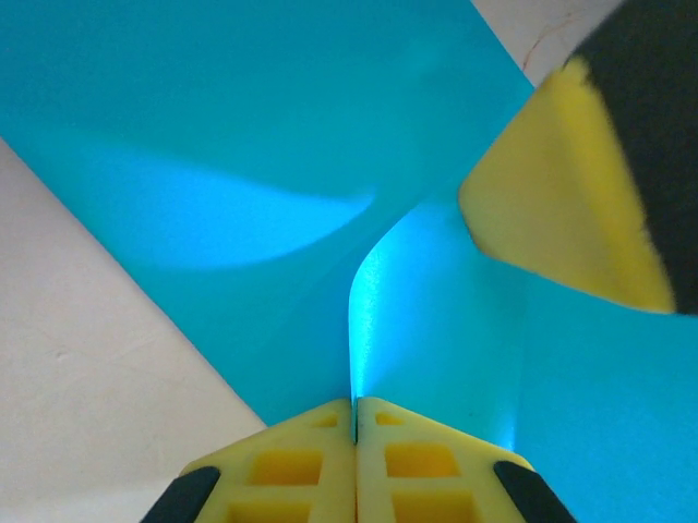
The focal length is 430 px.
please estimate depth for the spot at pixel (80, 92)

Close to 8.5 centimetres.

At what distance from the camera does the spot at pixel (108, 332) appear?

8.6 centimetres from the camera.

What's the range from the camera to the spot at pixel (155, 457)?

Approximately 8.7 centimetres.

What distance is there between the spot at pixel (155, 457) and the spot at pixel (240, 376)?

~2.3 centimetres

